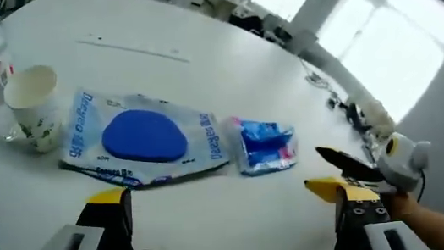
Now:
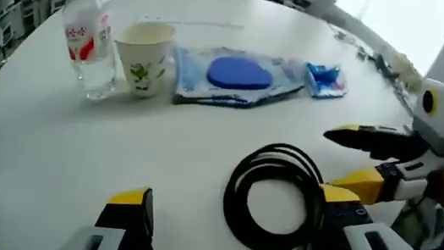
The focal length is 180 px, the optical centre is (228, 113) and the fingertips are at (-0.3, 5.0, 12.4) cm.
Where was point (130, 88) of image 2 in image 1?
[27, 140]
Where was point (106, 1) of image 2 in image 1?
out of view
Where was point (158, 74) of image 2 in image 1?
[42, 135]
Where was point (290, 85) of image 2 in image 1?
[207, 161]
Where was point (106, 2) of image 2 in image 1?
out of view
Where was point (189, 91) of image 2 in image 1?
[75, 156]
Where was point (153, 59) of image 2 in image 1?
[31, 123]
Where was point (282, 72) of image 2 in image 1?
[205, 138]
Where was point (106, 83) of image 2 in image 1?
[8, 128]
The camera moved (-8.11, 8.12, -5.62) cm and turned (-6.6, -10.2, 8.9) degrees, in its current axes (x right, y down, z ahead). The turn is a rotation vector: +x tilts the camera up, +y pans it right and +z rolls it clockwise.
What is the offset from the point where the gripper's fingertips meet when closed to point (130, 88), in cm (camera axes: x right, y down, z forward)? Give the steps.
Match in image 1: (27, 140)
Lens distortion: too large to triangulate
Depth by eye ≈ 20.5 cm
Right of the camera ≈ -12.5 cm
Down from the camera ≈ -3.2 cm
From the fingertips = (right, down, depth) − fingertips = (-12.5, -3.2, 20.5) − (-0.3, 5.0, 12.4) = (-12.2, -8.2, 8.1) cm
If I closed now, would that point be between the fingertips? no
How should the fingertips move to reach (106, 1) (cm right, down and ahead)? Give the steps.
Match in image 1: out of view, so can't triangulate
Depth by eye ≈ 13.1 cm
Right of the camera ≈ -13.0 cm
Down from the camera ≈ -12.0 cm
From the fingertips = (right, down, depth) − fingertips = (-13.0, -12.0, 13.1) − (-0.3, 5.0, 12.4) = (-12.7, -17.0, 0.7) cm
If I closed now, would that point be between the fingertips? no
